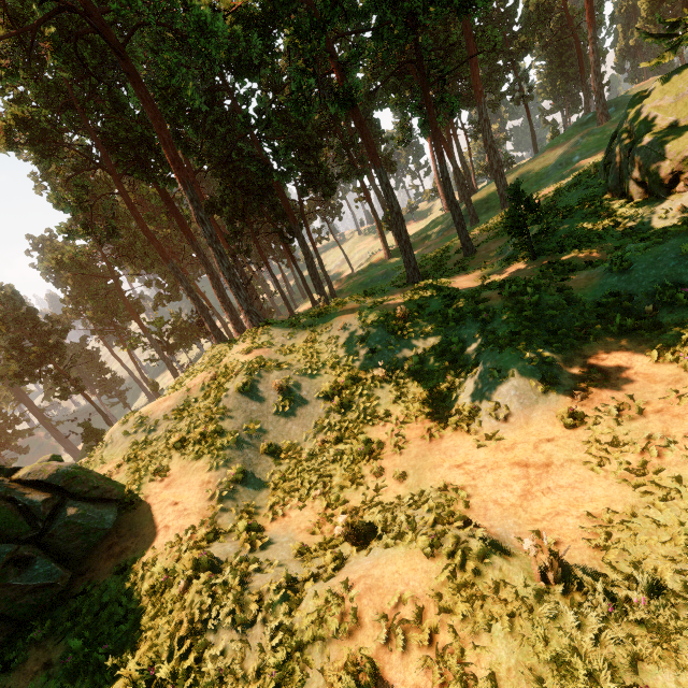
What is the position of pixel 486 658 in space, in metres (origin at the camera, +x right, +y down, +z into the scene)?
(1.88, 4.14, 4.53)

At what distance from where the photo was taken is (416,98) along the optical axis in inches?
849

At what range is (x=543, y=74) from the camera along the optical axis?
75.7 meters

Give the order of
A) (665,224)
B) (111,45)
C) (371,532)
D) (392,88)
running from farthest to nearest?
(392,88) → (111,45) → (665,224) → (371,532)

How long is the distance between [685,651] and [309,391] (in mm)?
11444

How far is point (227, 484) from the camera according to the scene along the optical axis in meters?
10.8

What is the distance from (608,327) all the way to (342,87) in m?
16.4

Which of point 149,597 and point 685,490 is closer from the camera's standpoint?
point 685,490

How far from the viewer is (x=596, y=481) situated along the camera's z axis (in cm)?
645

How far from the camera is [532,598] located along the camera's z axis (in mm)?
4719

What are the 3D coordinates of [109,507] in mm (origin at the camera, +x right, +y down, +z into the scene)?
(-6748, 4710, 9883)

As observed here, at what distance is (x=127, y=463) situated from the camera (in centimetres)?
1313

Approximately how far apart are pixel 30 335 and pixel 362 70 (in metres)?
50.9

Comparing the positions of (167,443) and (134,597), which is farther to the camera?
(167,443)

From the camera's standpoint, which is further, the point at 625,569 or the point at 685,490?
the point at 685,490

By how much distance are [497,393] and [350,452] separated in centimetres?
484

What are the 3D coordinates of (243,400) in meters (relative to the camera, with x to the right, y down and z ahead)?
(-4.07, 2.28, 13.91)

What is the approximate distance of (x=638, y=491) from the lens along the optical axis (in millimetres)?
5883

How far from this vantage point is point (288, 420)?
13.3m

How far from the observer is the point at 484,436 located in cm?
896

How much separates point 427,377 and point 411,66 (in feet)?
120

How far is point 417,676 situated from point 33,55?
39009 mm

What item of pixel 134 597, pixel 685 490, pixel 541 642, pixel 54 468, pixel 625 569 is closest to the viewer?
pixel 541 642
